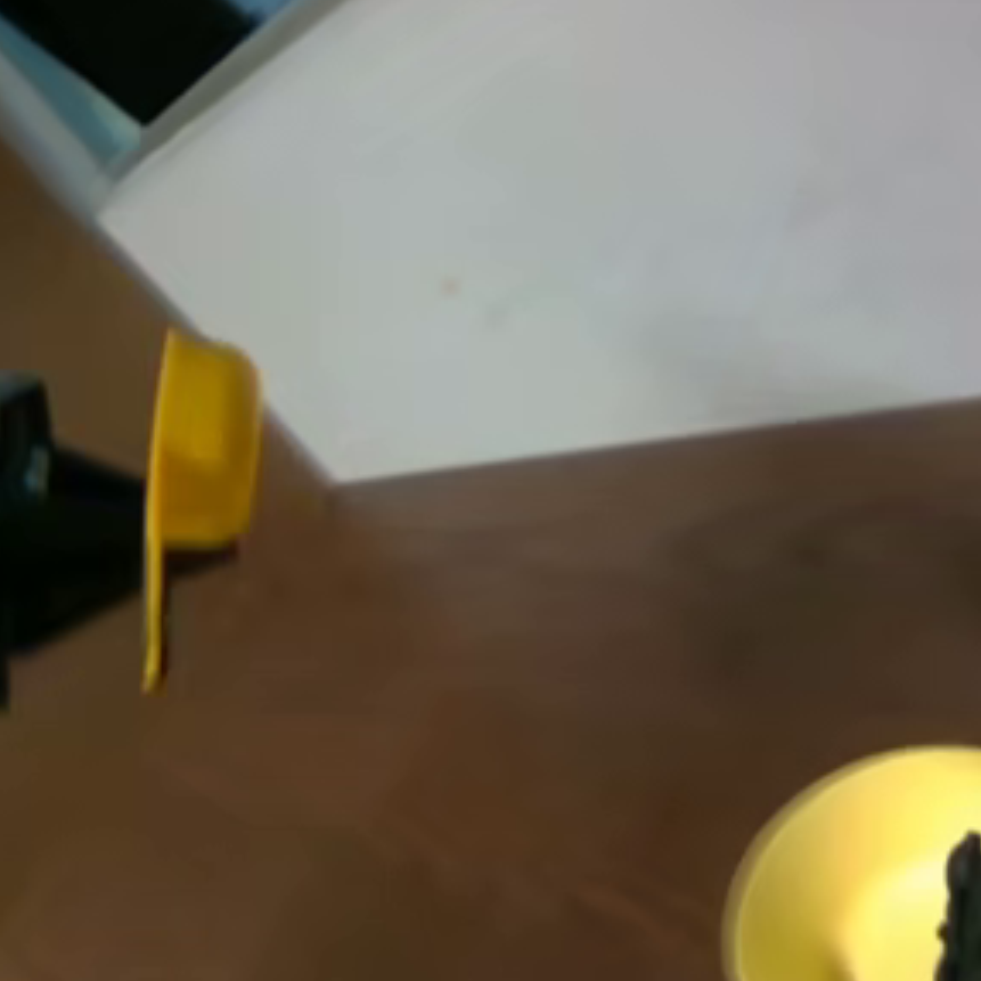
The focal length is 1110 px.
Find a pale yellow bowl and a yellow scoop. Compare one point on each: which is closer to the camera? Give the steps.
Pale yellow bowl: at (832, 914), depth ≈ 39.2 cm
Yellow scoop: at (203, 466), depth ≈ 31.7 cm
Compare the depths: 31.7 < 39.2
Closer to the camera: yellow scoop
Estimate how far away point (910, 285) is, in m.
0.579
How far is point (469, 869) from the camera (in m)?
0.616
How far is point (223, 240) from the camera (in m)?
0.940
